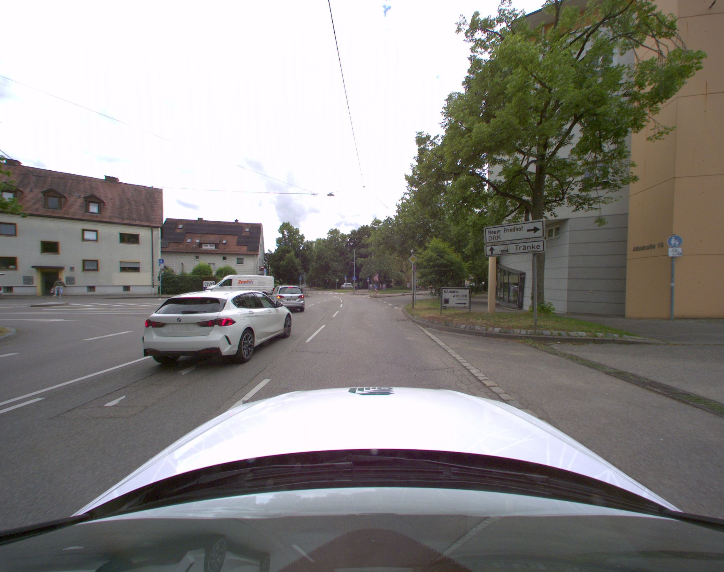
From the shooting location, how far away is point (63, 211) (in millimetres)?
24337

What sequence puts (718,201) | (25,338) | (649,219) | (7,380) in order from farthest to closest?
1. (649,219)
2. (718,201)
3. (25,338)
4. (7,380)

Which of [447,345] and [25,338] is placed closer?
[447,345]

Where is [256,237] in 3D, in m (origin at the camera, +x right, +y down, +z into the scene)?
(-18.55, -7.70, 45.48)

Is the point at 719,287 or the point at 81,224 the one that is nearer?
the point at 719,287

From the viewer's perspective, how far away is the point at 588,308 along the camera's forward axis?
13.7 metres

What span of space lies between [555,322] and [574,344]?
154 cm

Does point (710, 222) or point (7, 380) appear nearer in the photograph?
point (7, 380)

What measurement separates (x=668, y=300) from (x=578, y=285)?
4249 millimetres

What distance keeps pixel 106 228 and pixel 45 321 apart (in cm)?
1910

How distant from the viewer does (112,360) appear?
5803mm

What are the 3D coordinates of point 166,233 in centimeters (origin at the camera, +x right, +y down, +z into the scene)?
(-3115, -783, 4206)

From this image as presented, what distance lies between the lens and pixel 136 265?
89.0ft

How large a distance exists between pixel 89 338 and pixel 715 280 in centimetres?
2064

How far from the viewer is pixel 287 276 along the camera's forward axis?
49309 mm

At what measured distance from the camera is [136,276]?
2714cm

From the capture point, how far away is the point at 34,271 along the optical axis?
76.1 ft

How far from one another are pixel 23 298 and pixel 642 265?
39.4 meters

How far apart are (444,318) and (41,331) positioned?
13904 mm

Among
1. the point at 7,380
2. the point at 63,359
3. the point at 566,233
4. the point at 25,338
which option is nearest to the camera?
the point at 7,380

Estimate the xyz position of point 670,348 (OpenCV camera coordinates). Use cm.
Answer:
(624, 131, 557)

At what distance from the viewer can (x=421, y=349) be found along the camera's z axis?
256 inches

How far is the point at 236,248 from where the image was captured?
43218 millimetres
